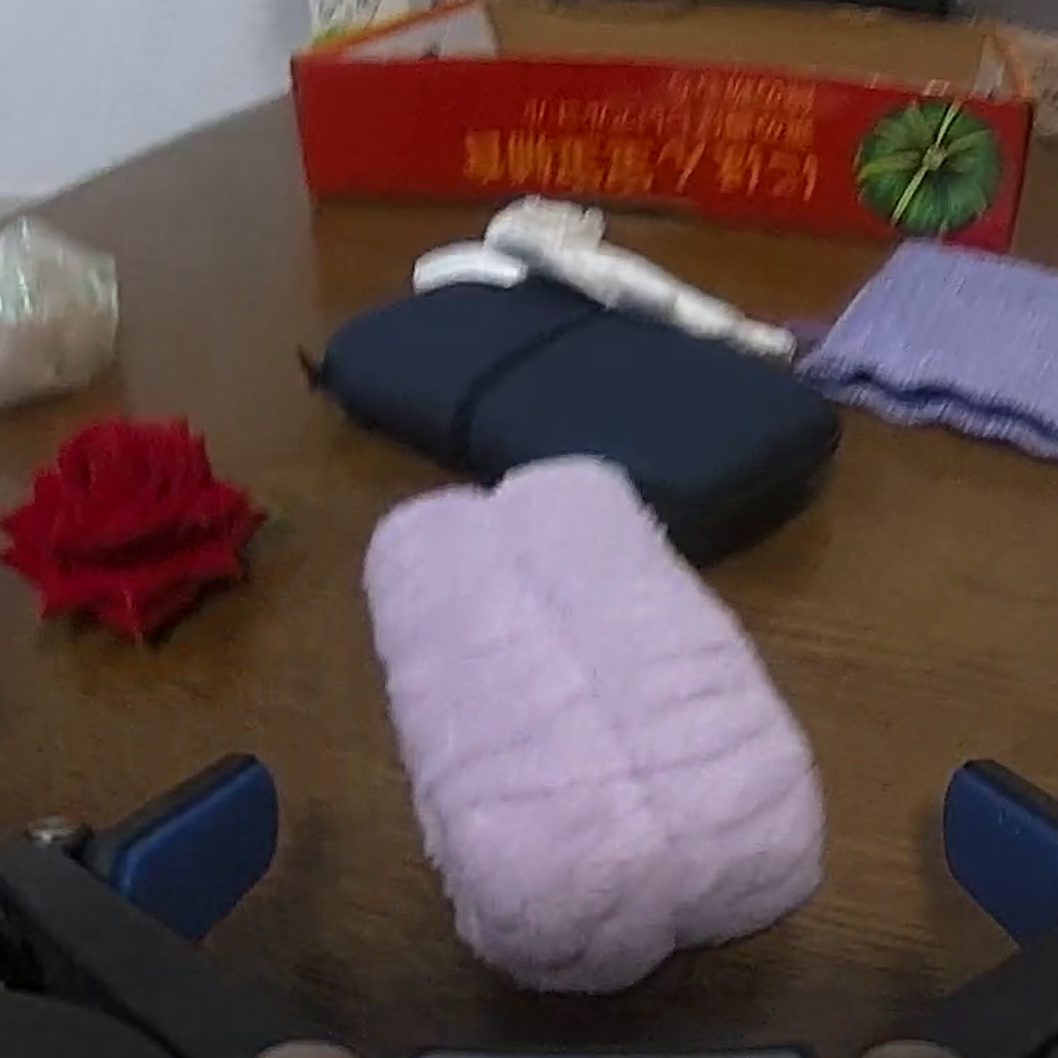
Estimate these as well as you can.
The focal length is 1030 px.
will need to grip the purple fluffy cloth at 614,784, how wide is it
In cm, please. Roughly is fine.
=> 5 cm
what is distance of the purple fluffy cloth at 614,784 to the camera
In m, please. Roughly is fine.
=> 0.13 m
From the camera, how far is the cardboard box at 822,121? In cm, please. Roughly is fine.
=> 38 cm
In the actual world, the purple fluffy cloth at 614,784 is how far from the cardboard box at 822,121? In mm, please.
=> 320 mm
